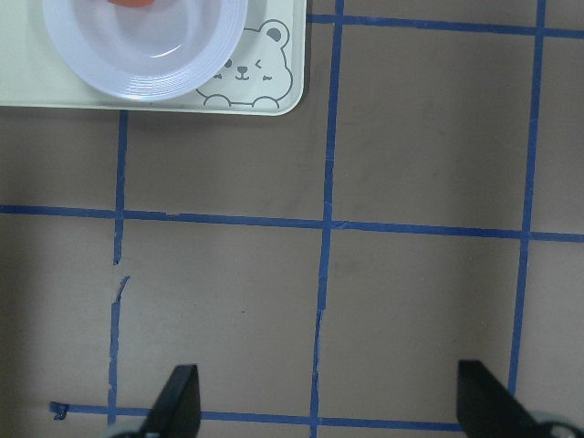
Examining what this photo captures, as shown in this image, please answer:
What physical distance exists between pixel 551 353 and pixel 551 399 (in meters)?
0.057

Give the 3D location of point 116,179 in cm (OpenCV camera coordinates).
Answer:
(-20.6, -4.6, 49.4)

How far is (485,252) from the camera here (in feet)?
1.664

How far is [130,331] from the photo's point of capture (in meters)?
0.504

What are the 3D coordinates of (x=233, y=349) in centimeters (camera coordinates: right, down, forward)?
(-7.3, 15.7, 50.8)

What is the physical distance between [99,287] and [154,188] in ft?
0.443

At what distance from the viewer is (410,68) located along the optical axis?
0.495 meters

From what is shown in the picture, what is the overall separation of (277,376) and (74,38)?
46.1 cm

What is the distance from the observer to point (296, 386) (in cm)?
51.3

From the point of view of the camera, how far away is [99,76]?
19.06 inches

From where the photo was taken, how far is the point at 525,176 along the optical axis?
1.650ft

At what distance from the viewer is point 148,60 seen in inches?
19.20

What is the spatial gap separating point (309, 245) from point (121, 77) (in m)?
0.291

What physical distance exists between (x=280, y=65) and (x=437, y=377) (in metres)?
0.416

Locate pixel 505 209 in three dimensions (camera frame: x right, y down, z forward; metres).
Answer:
(0.252, -0.011, 0.505)

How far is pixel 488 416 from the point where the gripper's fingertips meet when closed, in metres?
0.059

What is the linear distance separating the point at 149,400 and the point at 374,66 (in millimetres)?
478

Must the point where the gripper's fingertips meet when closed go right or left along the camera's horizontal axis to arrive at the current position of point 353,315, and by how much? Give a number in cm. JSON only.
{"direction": "right", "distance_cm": 6.0}

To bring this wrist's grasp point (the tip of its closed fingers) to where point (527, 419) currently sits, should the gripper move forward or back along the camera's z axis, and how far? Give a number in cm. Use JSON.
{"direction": "back", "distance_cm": 4.8}

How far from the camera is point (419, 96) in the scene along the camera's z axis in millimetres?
497

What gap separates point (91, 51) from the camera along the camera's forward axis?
48.5 centimetres

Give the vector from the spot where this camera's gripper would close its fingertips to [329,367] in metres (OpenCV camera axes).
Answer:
(0.032, 0.121, 0.352)
